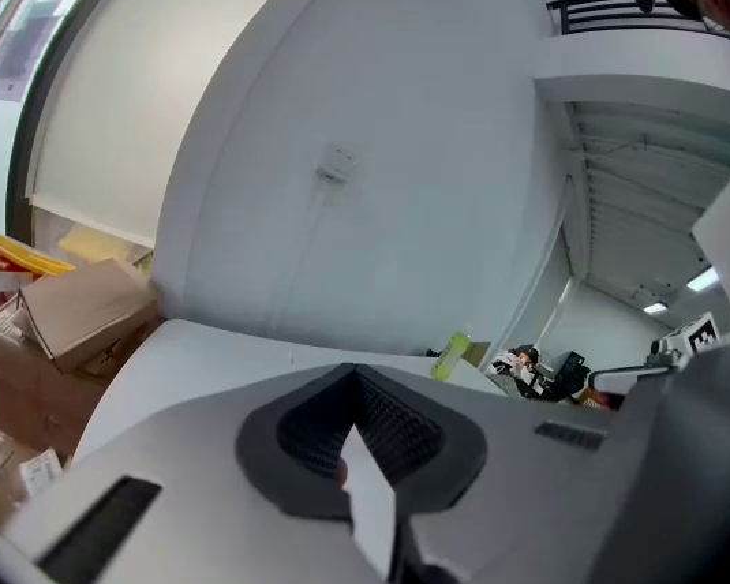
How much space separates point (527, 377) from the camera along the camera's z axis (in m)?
2.901

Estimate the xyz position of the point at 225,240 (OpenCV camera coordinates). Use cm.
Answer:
(-34.3, -12.1, 43.4)

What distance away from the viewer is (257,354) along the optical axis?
1.471ft

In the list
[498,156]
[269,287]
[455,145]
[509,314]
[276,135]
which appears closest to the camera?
[276,135]

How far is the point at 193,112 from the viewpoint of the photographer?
0.830 feet

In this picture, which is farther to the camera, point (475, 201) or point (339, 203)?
point (475, 201)

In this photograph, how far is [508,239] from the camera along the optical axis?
1058 mm

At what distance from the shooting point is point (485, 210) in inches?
33.04

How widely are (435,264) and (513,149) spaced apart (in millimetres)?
752

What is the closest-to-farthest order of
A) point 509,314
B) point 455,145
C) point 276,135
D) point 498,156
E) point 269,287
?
point 276,135, point 269,287, point 455,145, point 498,156, point 509,314

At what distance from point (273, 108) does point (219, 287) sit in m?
0.471

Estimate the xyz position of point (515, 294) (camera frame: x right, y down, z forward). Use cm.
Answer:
(120.9, 3.9, 147.5)

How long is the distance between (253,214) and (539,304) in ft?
13.844

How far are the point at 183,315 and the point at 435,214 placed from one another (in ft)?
2.884

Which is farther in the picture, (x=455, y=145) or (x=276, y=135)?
(x=455, y=145)

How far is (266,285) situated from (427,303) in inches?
26.63

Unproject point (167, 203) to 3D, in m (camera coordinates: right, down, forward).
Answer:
(-0.439, -0.185, 0.317)

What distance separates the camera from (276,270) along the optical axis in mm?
534

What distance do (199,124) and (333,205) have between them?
1.249 ft

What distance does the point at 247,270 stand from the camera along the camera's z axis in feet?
1.626

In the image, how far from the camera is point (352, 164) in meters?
0.480

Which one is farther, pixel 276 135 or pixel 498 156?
pixel 498 156

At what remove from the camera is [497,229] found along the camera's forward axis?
0.957 m
